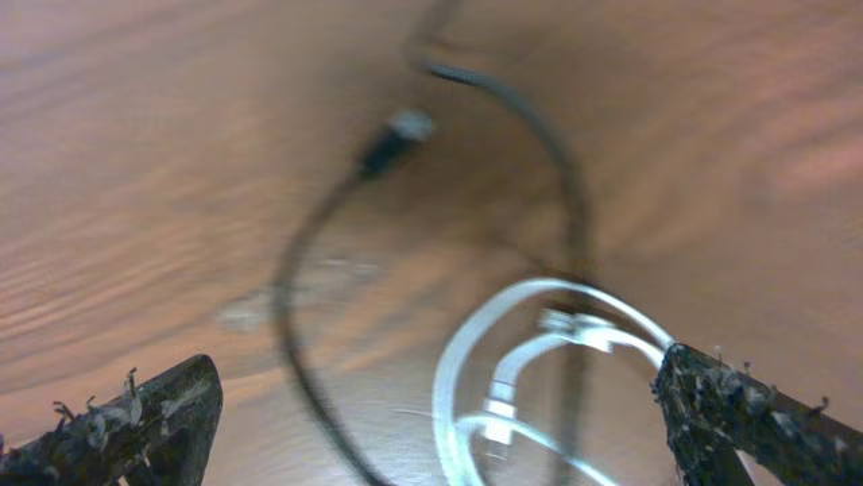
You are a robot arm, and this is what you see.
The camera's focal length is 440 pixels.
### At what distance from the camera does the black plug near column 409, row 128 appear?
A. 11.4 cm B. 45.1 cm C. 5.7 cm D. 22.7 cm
D

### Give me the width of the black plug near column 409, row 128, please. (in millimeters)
17 mm

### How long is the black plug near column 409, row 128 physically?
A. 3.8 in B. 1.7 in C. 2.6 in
B

